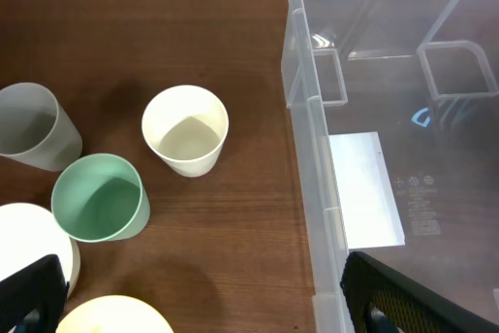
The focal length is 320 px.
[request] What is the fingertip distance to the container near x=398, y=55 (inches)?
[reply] Around 16.2 inches.
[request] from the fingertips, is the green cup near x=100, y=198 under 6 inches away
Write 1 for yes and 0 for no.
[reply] 0
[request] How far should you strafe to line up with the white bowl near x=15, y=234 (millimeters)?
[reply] Left 200 millimeters.
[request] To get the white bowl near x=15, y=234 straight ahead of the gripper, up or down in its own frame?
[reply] Down.
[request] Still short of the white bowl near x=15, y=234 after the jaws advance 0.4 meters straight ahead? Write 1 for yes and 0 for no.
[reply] 0
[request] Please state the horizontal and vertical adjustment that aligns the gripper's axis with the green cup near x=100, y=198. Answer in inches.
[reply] Left 4.5 inches, down 4.5 inches.
